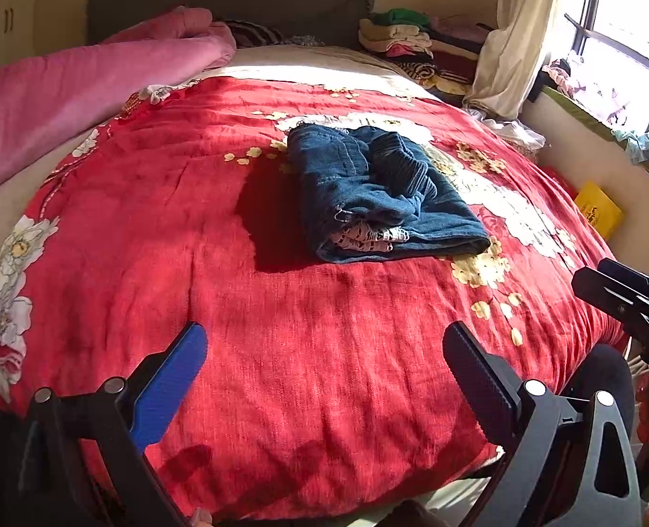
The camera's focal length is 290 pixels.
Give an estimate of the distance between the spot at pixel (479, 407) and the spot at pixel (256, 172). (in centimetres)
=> 31.1 cm.
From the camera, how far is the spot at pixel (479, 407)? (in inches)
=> 3.1 in.
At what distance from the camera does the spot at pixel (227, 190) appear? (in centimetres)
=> 29.0 cm.
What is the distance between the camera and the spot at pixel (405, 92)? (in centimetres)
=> 82.8 cm.
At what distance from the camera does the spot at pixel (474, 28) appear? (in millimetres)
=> 1366 mm.
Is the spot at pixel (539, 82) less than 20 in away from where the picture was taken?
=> No.
